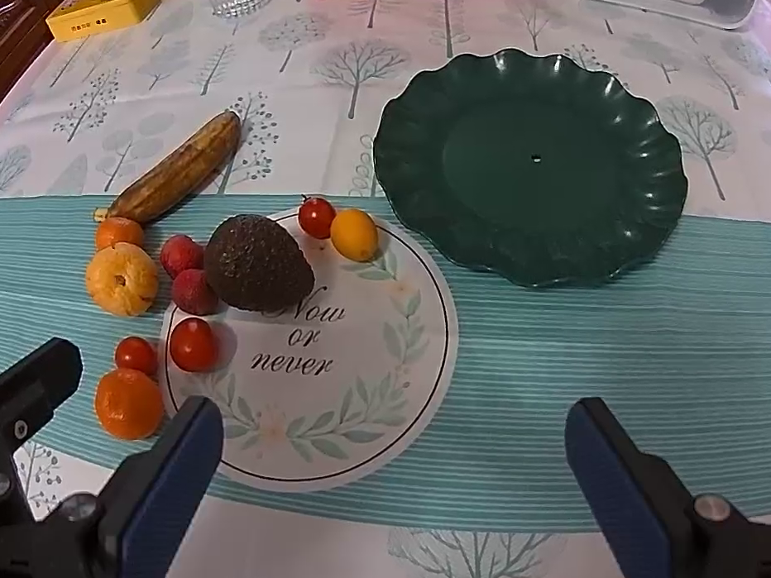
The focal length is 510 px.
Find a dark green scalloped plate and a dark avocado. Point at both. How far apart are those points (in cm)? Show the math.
Dark green scalloped plate: at (532, 171), depth ≈ 37.2 cm
Dark avocado: at (256, 265), depth ≈ 30.2 cm
Difference across the image ≈ 20.3 cm
Depth difference = 37.2 - 30.2 = 7.0 cm
Total distance = √(difference across the image² + depth difference²) = √(20.3² + 7.0²) = 21.5 cm
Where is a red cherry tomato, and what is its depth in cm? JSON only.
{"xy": [192, 343], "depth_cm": 29.9}
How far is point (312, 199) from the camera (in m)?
0.357
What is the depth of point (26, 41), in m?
1.220
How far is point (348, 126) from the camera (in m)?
0.426
